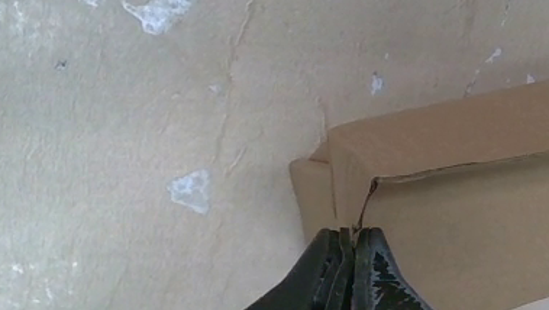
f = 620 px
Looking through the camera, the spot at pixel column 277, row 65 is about 24.9 cm away.
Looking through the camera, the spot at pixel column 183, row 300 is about 26.3 cm away.
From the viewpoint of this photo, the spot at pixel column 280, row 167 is 25.7 cm away.
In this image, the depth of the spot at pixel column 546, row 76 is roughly 26.2 cm.
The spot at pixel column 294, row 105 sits 25.2 cm from the camera.
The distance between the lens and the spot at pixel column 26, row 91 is 24.1 cm.
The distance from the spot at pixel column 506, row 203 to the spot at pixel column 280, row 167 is 10.7 cm.
